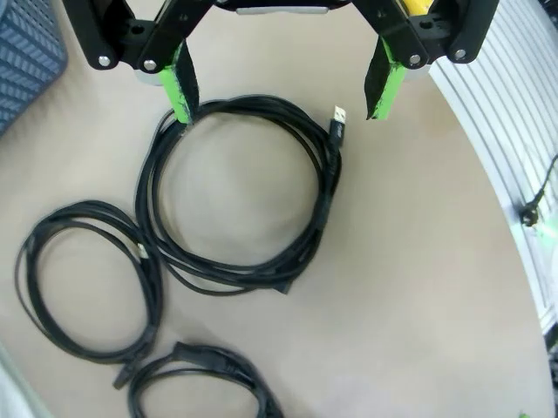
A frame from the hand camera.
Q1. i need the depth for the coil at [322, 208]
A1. About 10 inches.

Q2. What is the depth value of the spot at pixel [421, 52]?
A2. About 3 inches.

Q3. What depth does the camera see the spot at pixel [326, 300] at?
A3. About 11 inches.

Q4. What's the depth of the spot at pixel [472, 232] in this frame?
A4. About 11 inches.

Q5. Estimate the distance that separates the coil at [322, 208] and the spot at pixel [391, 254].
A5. About 3 inches.

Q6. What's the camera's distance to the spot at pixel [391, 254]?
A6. About 11 inches.

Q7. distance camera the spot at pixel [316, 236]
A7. About 10 inches.

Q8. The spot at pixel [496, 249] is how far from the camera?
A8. About 11 inches.

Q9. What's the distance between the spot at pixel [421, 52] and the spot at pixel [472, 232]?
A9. About 10 inches.

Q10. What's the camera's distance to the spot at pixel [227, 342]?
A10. About 11 inches.

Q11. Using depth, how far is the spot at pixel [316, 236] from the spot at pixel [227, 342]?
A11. About 5 inches.

